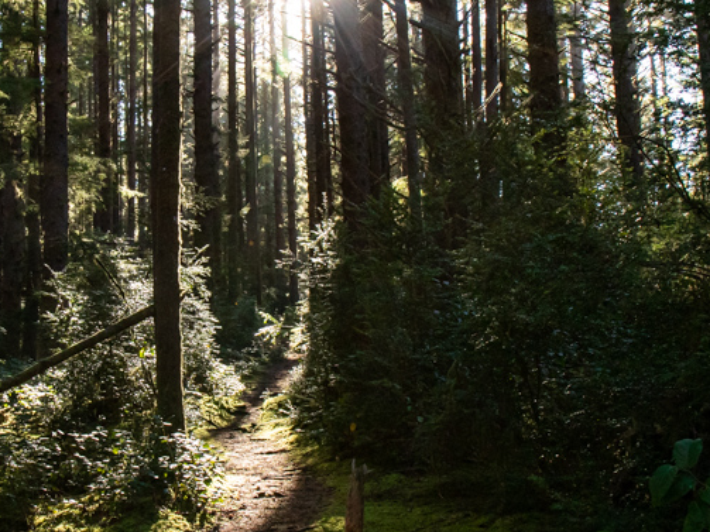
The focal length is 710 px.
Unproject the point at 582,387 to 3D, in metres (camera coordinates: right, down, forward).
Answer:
(1.38, 0.75, 4.72)

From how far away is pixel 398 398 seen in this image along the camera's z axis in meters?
7.19

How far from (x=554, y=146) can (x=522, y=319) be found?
282 centimetres

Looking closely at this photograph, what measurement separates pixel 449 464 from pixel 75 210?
14.7m

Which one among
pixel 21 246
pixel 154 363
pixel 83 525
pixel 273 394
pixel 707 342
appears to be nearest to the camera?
pixel 707 342

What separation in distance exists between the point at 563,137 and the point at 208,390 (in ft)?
20.2

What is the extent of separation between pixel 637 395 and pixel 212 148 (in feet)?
45.9

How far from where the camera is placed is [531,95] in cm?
928

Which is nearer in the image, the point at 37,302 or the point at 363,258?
the point at 363,258

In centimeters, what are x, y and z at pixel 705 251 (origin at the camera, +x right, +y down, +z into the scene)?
(198, -9, 446)

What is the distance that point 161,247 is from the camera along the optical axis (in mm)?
6584

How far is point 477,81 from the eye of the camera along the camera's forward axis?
69.2 ft

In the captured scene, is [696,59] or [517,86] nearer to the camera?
[696,59]

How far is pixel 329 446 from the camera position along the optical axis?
7.96 metres

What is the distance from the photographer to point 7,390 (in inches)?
226

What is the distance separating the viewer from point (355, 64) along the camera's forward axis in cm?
1307

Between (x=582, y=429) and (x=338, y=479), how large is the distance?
118 inches

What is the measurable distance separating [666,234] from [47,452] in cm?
498

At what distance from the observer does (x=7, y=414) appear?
6123 mm

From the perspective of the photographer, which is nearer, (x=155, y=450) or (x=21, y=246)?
(x=155, y=450)

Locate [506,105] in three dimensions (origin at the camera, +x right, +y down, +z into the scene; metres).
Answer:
(1.64, -1.81, 8.22)

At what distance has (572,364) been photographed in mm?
4954

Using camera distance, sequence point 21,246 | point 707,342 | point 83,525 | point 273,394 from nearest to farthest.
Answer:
point 707,342 < point 83,525 < point 273,394 < point 21,246
